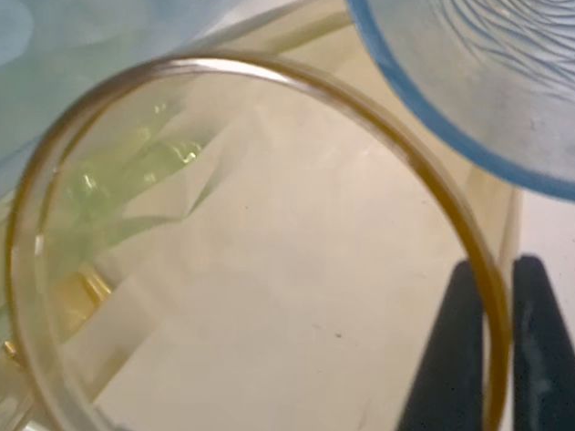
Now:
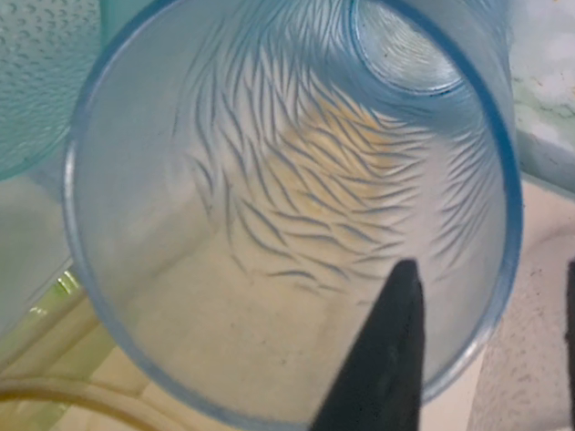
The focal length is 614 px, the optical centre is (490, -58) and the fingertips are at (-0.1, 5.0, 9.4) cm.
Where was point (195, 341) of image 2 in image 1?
[438, 78]
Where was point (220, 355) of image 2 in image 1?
[462, 100]
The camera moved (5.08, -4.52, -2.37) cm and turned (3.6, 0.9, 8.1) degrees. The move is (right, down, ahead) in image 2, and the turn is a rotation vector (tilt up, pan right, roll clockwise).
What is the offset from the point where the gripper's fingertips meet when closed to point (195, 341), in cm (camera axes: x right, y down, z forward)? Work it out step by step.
Match in image 1: (438, 78)
Lens distortion: small
With the camera's turn undone = (438, 78) rotated by (-3.6, -0.9, -8.1) degrees = (450, 126)
Disparity in x = 450 − 195 = 255 px
Pixels from centre = 450 − 490 = -40 px
Depth = (focal length × move right − pixels from centre × move ahead) / disparity = (614 × 5.08 − (-40) × (-2.37)) / 255 = (3119.12 − 94.8) / 255 = 3024.32 / 255 = 11.9 cm
Right of the camera ≈ -5.8 cm
Down from the camera ≈ 7.3 cm
Offset = (right, down, depth) − fingertips = (-5.8, 7.3, 11.9) − (-0.1, 5.0, 9.4) = (-5.7, 2.3, 2.5) cm
Between the fingers? no
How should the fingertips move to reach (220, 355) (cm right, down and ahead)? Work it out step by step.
Match in image 1: (462, 100)
Lens distortion: small
With the camera's turn undone = (462, 100) rotated by (-3.6, -0.9, -8.1) degrees = (477, 145)
Disparity in x = 477 − 220 = 257 px
Pixels from centre = 477 − 490 = -13 px
Depth = (focal length × move right − pixels from centre × move ahead) / disparity = (614 × 5.08 − (-13) × (-2.37)) / 257 = (3119.12 − 30.81) / 257 = 3088.31 / 257 = 12.0 cm
Right of the camera ≈ -5.4 cm
Down from the camera ≈ 7.6 cm
Offset = (right, down, depth) − fingertips = (-5.4, 7.6, 12.0) − (-0.1, 5.0, 9.4) = (-5.3, 2.6, 2.6) cm
Between the fingers? no
